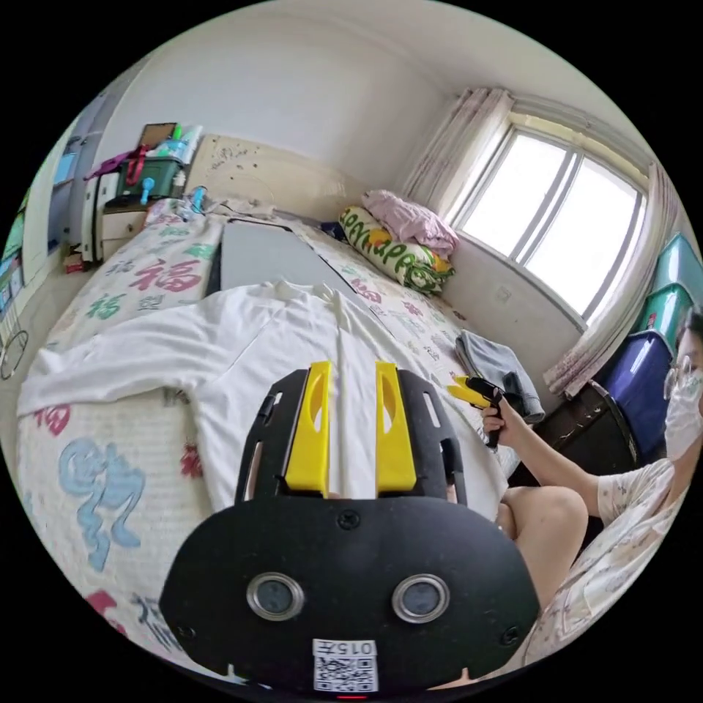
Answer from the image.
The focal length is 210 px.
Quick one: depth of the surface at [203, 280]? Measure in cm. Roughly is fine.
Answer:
Roughly 48 cm
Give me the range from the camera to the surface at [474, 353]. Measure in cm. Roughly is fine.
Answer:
Roughly 76 cm
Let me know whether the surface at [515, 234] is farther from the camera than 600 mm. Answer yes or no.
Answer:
Yes
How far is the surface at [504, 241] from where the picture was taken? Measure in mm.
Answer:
Roughly 1420 mm
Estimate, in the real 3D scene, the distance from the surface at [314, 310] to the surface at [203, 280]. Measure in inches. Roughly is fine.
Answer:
Roughly 14 in
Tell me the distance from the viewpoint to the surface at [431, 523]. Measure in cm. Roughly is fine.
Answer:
Roughly 4 cm
